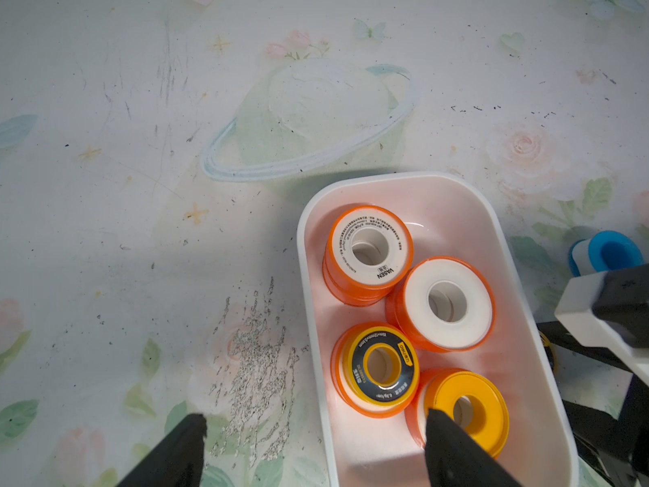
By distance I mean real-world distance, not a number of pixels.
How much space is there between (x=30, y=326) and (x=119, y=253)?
9.4 centimetres

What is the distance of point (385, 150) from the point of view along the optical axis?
0.325 m

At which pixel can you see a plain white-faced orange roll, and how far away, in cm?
[447,301], 24.5 cm

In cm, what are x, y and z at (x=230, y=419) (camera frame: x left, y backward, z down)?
(8.2, -22.5, 14.2)

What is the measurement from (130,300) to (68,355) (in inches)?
2.57

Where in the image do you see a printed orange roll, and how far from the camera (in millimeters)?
[369, 248], 247 millimeters

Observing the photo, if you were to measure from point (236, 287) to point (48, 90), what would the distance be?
0.320m

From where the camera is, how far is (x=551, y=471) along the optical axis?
18.7cm

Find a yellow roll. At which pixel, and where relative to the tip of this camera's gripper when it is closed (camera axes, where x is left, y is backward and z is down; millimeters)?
[470, 404], offset (-121, -126, 67)

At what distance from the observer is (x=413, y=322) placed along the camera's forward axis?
21.8cm

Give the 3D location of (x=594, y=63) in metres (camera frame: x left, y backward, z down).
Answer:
(-0.366, -0.402, -0.228)

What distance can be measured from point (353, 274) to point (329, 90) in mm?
235

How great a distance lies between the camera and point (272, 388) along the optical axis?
23.5cm

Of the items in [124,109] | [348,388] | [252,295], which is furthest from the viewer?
[124,109]

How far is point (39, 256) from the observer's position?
0.837ft

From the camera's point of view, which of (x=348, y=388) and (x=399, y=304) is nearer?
(x=348, y=388)

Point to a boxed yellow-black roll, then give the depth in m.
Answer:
(382,364), 0.217 m

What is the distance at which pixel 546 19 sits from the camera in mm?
422

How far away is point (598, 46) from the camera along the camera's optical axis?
0.414 meters

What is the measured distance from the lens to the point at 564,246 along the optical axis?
30.5 centimetres

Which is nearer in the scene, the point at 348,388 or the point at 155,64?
the point at 348,388
